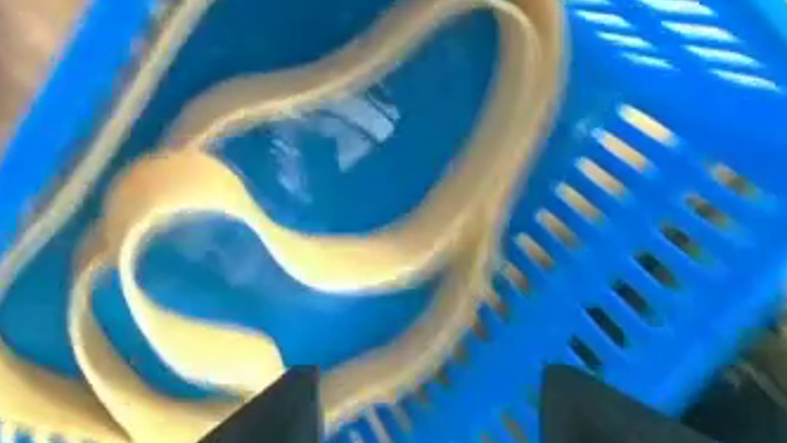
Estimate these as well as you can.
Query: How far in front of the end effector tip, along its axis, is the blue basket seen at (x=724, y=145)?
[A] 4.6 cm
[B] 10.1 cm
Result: A
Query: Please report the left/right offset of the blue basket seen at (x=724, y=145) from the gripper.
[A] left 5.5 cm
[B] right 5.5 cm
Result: B
